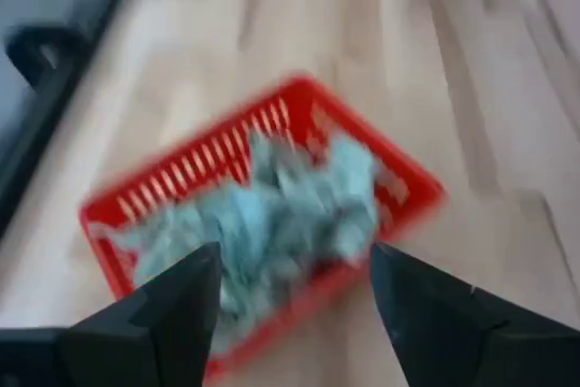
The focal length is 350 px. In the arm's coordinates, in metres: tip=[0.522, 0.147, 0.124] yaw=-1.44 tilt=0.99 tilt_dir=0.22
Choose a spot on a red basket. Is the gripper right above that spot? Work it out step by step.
Red basket: pixel (423, 199)
Spot straight below the gripper: (305, 304)
Offset right in the picture ≈ 0.060 m
Offset up in the picture ≈ 0.048 m
Picture right, in the arm's axes = (cos(yaw), sin(yaw)) = (cos(-1.44), sin(-1.44)) = (0.130, -0.991)
Picture up, in the arm's axes = (-sin(yaw), cos(yaw)) = (0.991, 0.130)
Move = offset right · picture right + offset up · picture up = 0.060 · (0.130, -0.991) + 0.048 · (0.991, 0.130) = (0.055, -0.053) m
Goal = tip + move = (0.522, 0.147) + (0.055, -0.053) = (0.577, 0.094) m
Distance to move = √(0.055² + (-0.053)²) = 0.076 m
Lined up (within 0.02 m)? 0.076 ≥ 0.02, so no
